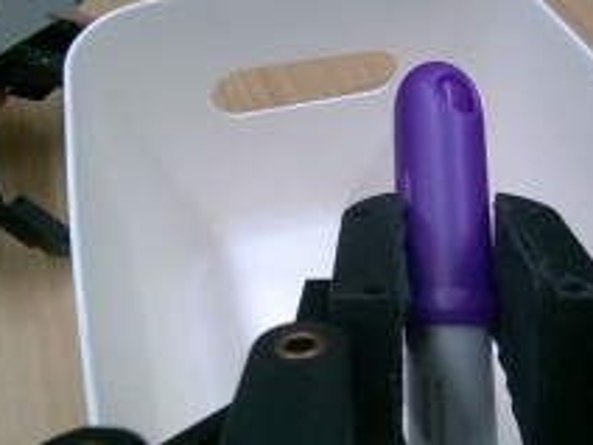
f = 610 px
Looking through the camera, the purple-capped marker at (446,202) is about 0.098 meters away.
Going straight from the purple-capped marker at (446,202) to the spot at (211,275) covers 0.228 meters.
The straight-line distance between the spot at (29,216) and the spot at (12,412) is 0.086 meters.
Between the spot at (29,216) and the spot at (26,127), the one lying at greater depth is the spot at (26,127).
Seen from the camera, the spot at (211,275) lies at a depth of 0.315 meters.
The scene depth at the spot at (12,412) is 0.288 meters.
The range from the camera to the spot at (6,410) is 0.289 meters.
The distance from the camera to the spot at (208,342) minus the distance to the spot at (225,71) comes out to 0.045 meters.
